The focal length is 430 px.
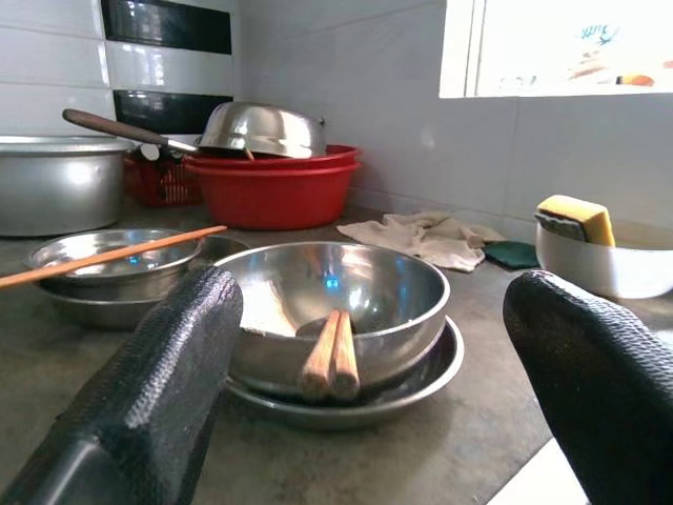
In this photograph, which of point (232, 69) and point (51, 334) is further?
point (232, 69)

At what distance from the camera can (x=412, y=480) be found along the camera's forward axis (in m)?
0.195

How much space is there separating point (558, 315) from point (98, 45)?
102.8 cm

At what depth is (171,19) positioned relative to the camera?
0.913 m

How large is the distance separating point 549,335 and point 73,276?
0.331 m

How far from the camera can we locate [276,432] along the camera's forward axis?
0.222 metres

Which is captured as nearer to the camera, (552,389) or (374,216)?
(552,389)

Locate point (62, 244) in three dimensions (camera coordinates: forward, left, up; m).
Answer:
(0.383, 0.253, 0.001)

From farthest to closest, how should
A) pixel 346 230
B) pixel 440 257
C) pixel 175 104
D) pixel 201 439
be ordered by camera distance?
pixel 175 104 → pixel 346 230 → pixel 440 257 → pixel 201 439

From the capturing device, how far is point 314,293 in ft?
0.969

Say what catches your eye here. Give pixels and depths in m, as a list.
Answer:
- shallow plate (421, 380): 0.227 m

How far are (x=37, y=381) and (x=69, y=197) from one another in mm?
367

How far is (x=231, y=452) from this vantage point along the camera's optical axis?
208mm

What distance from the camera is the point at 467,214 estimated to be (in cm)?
62.9

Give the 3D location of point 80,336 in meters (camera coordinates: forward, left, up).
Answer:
(0.314, 0.194, -0.067)

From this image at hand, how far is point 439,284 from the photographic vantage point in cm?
24.9

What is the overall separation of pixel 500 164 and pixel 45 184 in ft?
1.945

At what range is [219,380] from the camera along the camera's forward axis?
80mm
